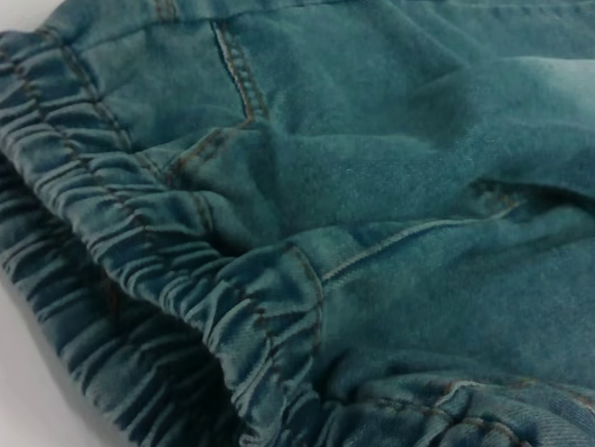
> Which is closest to the camera between the surface at (21, 364) and the surface at (592, 208)?
the surface at (21, 364)
> Which is closest to the camera between the surface at (561, 304) and the surface at (82, 112)?
the surface at (82, 112)
> Which is closest to the camera between the surface at (441, 86) and the surface at (338, 151)?
the surface at (338, 151)
> I'd like the distance from the camera to the surface at (481, 261). A rough figure will do.
approximately 283 mm
> Straight-line distance, the surface at (481, 261) to the surface at (21, 364)? A rough figure will do.
approximately 176 mm
